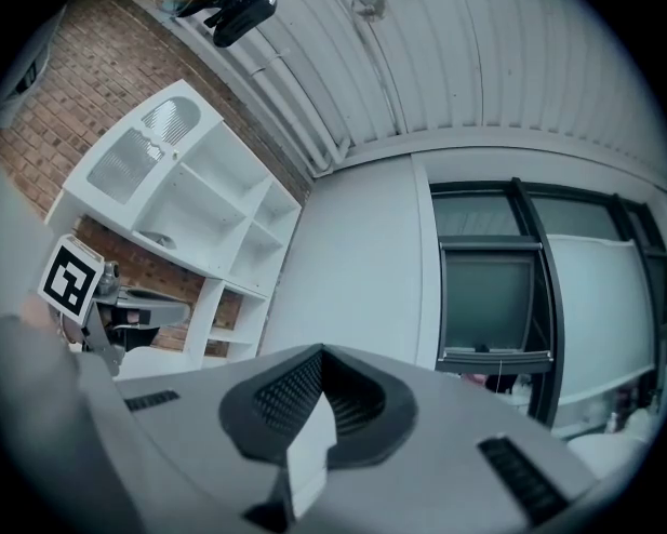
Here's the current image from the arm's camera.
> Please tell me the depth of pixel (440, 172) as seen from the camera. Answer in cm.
about 121.3 centimetres
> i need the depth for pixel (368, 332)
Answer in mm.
about 835 millimetres
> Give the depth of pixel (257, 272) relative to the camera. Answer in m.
about 0.934 metres
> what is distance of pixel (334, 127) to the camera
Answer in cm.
about 128.0 centimetres
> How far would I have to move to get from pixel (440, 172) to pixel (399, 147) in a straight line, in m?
about 0.439 metres
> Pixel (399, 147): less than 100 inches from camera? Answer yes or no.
yes
